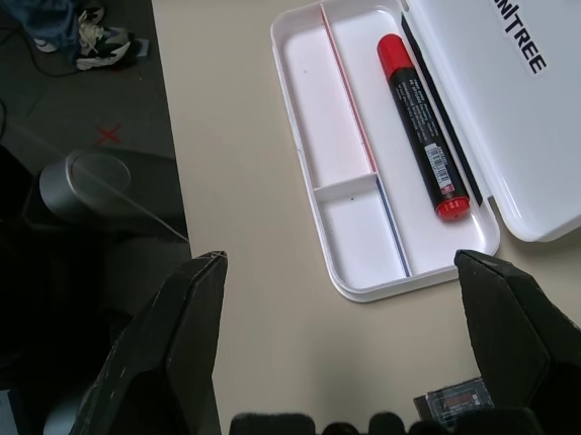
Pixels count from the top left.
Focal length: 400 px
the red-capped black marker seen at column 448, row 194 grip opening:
1.7 cm
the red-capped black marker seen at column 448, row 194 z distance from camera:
20.6 cm
